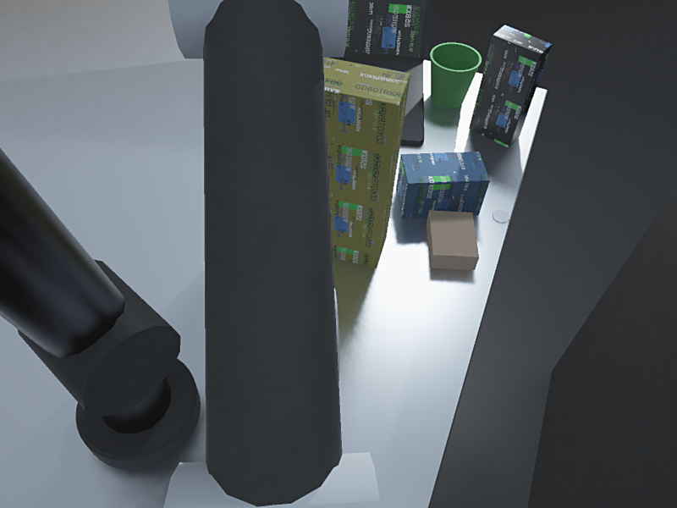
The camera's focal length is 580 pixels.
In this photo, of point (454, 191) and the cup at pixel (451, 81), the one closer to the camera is point (454, 191).
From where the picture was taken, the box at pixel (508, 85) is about 89.9 cm away.
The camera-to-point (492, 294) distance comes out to 190.4 cm.
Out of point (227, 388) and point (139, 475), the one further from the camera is point (139, 475).
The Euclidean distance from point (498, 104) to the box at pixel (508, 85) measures 4.0 cm.
